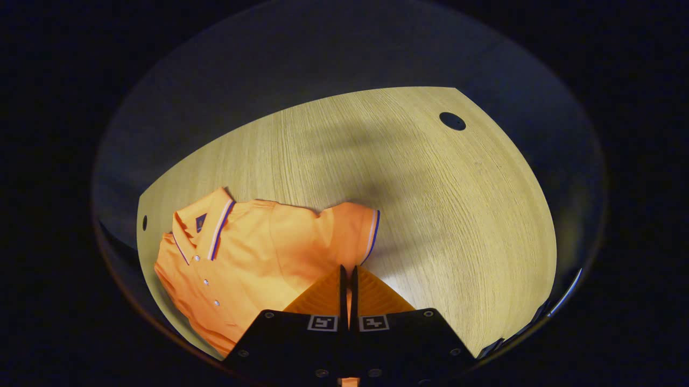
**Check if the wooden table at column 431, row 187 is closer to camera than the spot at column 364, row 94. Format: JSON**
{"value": true}

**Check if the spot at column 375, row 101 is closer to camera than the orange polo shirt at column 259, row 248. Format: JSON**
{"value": false}

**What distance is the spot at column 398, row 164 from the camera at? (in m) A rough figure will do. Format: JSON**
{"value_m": 0.22}

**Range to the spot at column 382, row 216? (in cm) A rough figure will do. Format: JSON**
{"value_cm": 20}

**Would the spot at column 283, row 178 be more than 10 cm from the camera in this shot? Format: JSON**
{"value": true}

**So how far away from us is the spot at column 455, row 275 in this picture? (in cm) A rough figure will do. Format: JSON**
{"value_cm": 16}

